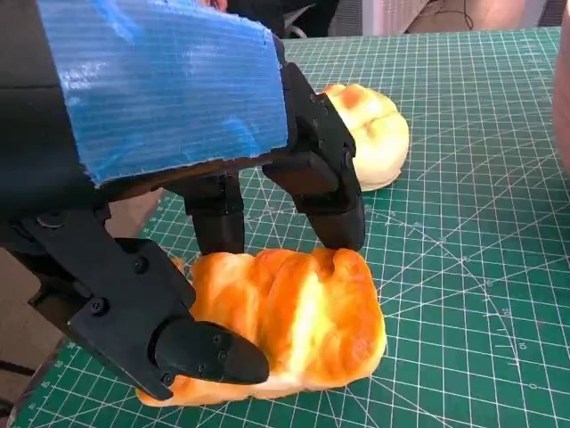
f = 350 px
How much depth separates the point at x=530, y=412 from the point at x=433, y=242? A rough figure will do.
2 inches

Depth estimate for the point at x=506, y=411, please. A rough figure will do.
5 inches

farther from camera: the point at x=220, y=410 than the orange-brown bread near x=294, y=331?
yep

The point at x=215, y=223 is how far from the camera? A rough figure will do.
5 inches

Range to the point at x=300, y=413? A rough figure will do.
6 inches

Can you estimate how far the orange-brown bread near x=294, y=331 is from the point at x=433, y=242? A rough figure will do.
4 inches

